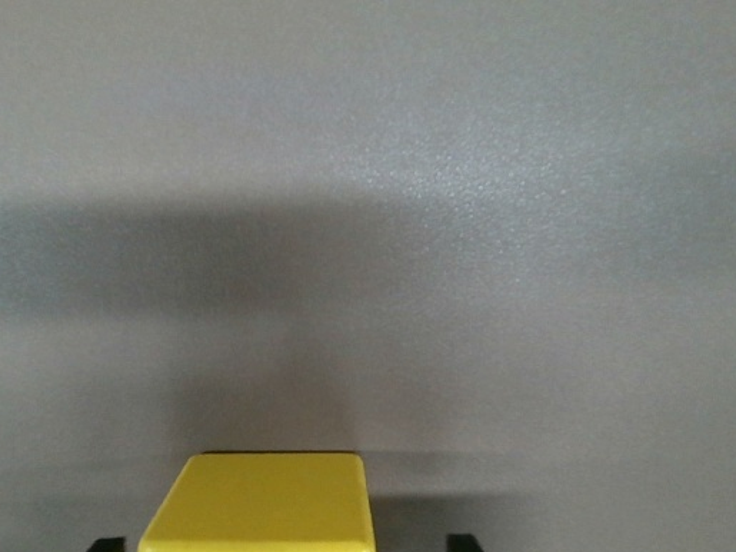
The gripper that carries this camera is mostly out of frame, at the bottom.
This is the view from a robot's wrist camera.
Tool tip up/down in camera frame to the block at <263, 531> ... Up
